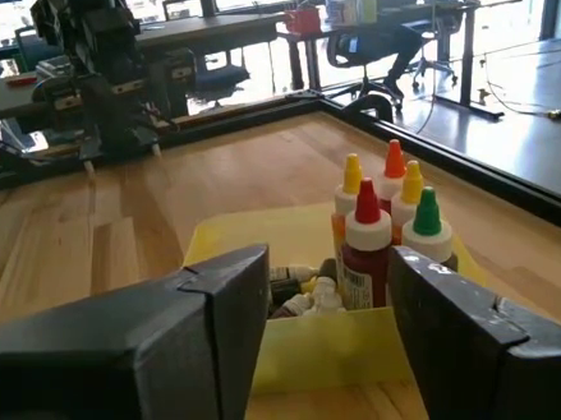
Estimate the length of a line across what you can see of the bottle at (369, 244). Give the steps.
Physical size ≈ 2.5 cm
Edges: (346, 243), (389, 246)
Size in the image = √((389 − 346)² + (246 − 243)²) = 43 px
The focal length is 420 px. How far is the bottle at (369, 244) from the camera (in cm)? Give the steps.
Distance = focal length × physical size / size in the image = 420 × 2.5 / 43 = 24.4 cm
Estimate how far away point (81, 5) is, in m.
0.503
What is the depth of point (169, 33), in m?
1.022
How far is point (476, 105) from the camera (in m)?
3.198
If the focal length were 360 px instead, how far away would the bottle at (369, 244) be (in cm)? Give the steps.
Distance = focal length × physical size / size in the image = 360 × 2.5 / 43 = 20.9 cm
